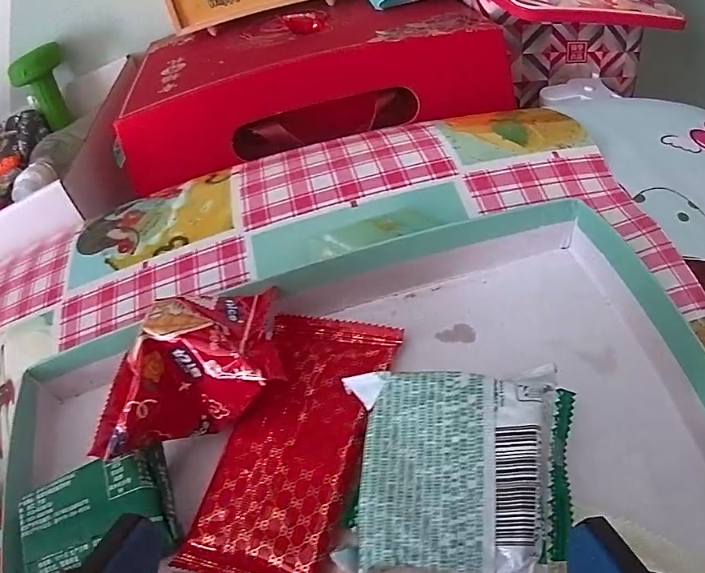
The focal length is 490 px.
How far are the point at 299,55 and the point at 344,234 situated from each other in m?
0.201

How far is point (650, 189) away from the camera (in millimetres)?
250

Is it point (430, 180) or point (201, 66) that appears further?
point (201, 66)

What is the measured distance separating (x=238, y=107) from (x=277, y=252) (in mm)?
177

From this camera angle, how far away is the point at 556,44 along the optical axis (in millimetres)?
428

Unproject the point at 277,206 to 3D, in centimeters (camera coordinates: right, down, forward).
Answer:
(-4.2, -4.6, 27.6)

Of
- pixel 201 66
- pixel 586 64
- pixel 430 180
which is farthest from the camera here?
pixel 586 64

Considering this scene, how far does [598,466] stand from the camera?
0.519 ft

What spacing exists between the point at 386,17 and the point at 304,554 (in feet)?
1.430

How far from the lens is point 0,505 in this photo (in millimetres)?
171

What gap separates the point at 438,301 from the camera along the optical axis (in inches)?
8.78

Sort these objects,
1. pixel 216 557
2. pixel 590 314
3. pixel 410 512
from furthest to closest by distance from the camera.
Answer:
pixel 590 314 > pixel 216 557 > pixel 410 512

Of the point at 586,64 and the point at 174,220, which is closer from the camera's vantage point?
the point at 174,220

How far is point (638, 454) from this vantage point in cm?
15.8

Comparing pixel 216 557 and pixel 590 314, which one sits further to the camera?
pixel 590 314

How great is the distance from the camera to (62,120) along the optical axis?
52.2cm

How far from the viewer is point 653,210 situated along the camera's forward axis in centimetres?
23.8

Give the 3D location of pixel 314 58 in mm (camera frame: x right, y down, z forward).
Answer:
(-30, -183, 362)

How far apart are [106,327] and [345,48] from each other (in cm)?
27.5

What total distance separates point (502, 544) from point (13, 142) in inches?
25.41

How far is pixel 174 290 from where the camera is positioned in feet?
0.839

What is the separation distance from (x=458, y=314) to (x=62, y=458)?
0.666 feet

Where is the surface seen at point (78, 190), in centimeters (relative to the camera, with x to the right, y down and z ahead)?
(-21.5, -8.4, 34.4)
